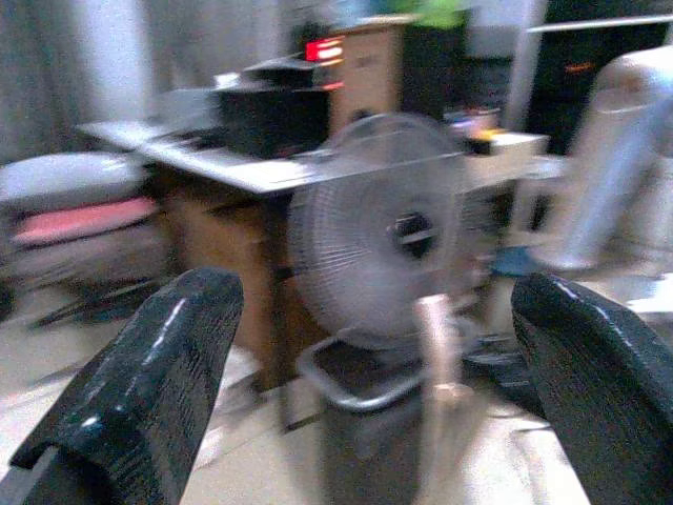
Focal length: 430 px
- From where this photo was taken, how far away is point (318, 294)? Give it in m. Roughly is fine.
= 0.79
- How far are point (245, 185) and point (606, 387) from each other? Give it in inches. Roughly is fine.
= 36
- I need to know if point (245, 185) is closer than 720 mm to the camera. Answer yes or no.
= no
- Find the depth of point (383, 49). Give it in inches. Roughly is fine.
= 42
